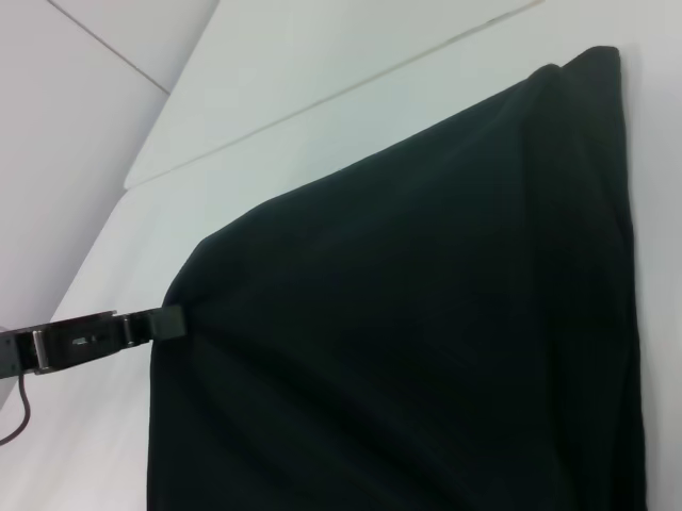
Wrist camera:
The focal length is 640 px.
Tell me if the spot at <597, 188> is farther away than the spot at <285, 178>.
no
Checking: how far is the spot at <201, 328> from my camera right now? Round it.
40 cm
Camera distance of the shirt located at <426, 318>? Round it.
30 cm
